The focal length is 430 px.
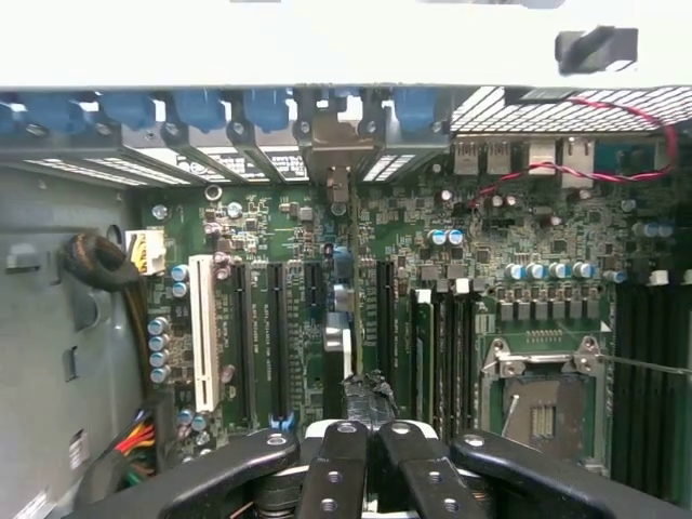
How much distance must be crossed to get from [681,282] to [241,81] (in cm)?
26.4

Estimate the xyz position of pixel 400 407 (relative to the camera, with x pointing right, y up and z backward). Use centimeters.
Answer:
(3.3, -8.4, -24.9)

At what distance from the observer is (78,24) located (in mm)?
87

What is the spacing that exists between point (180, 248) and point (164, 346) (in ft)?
0.184

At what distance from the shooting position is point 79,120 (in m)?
0.123

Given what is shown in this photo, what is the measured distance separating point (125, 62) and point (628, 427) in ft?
1.023

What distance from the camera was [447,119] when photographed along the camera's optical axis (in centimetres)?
13.4

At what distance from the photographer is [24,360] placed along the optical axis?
15.5 cm

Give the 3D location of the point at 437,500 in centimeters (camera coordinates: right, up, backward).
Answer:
(1.7, -4.3, -7.7)

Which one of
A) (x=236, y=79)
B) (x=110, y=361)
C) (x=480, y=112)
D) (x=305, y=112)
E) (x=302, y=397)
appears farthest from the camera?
(x=302, y=397)

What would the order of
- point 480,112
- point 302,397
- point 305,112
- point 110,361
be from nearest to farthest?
1. point 305,112
2. point 480,112
3. point 110,361
4. point 302,397

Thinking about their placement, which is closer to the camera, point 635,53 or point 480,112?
point 635,53

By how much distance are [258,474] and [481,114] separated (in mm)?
155

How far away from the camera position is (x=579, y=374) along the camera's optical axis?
25.4 cm

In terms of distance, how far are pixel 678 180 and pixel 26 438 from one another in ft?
1.141

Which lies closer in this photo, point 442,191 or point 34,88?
point 34,88

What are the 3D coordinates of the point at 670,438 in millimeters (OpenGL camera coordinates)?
(200, -107, -259)

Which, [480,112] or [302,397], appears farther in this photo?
[302,397]

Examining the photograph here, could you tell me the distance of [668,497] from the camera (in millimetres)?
260

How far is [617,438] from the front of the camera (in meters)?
0.258

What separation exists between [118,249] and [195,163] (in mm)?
66

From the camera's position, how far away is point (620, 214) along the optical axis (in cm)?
24.9

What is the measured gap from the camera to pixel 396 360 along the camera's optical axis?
0.816 ft
